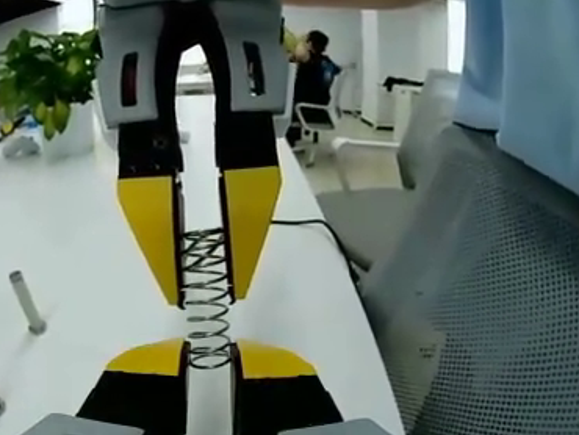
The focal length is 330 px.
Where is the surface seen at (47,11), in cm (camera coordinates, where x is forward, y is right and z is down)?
(396.5, -425.0, -381.2)

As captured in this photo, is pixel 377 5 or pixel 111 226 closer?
pixel 377 5

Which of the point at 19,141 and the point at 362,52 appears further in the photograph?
the point at 362,52

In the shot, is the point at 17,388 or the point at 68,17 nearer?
the point at 17,388

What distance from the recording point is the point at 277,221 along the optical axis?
0.41 metres

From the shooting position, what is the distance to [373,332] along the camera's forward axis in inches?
10.91

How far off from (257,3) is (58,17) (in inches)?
261.20

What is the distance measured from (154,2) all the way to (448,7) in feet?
16.61

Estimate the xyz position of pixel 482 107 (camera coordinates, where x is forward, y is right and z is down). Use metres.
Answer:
(0.210, 0.151, -0.076)

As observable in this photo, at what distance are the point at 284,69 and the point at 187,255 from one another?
0.08m

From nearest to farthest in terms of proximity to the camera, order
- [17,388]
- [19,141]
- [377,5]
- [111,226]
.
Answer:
[17,388]
[377,5]
[111,226]
[19,141]

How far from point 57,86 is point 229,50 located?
2.115 ft

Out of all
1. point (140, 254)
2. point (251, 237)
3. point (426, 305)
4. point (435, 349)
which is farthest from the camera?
point (140, 254)

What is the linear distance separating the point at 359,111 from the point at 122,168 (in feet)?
17.39

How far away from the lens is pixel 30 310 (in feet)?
0.63

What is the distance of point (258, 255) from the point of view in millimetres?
113

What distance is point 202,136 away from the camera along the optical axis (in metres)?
0.81

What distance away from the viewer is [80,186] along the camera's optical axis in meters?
0.48

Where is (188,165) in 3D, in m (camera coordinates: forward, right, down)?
(0.600, -0.190, -0.099)

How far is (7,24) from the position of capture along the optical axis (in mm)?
3807

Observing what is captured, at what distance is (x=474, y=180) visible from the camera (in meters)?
0.22

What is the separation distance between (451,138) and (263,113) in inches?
7.32

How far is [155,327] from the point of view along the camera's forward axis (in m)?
0.23
